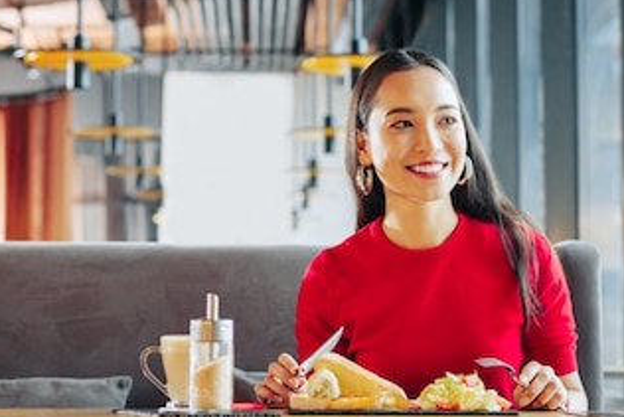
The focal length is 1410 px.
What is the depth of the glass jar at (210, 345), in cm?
215.2
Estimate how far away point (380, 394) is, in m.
2.12
